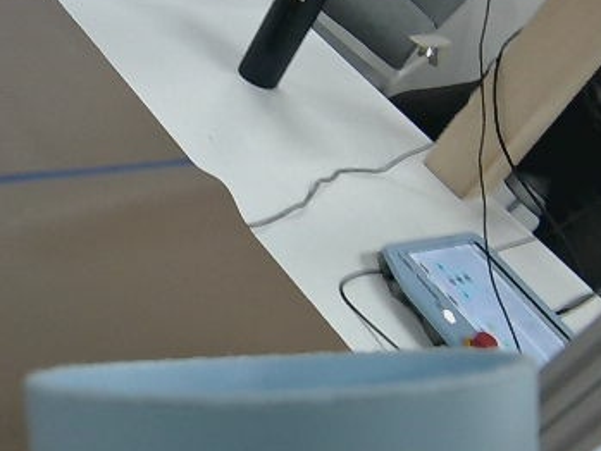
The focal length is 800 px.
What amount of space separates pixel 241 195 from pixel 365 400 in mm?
826

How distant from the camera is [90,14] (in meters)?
1.15

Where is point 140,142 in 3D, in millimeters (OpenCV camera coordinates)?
(-156, -82, 769)

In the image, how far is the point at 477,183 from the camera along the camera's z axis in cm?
128.7

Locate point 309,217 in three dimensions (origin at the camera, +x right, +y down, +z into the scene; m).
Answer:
(0.010, -0.010, 1.026)

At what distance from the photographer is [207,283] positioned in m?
0.66

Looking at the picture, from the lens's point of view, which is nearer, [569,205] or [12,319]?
[12,319]

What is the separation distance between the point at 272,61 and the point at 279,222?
33.7 cm

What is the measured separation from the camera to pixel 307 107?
1.27m

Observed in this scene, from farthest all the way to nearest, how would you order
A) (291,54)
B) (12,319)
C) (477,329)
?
1. (291,54)
2. (477,329)
3. (12,319)

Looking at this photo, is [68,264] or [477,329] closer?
[68,264]

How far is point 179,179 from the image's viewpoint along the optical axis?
29.60 inches

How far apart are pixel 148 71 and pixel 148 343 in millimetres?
620

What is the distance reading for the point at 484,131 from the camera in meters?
1.26

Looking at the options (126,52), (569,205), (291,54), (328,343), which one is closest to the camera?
(328,343)

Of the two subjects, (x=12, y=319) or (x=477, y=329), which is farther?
(x=477, y=329)

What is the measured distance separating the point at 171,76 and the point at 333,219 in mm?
316

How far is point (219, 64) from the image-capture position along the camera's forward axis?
1237 mm

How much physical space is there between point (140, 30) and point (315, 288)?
20.65 inches

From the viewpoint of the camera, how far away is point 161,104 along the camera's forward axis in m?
1.06

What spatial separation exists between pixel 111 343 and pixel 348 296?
42.5 cm

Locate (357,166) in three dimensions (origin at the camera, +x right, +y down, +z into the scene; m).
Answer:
(0.083, -0.088, 1.202)

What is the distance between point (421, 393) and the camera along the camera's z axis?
0.18 metres
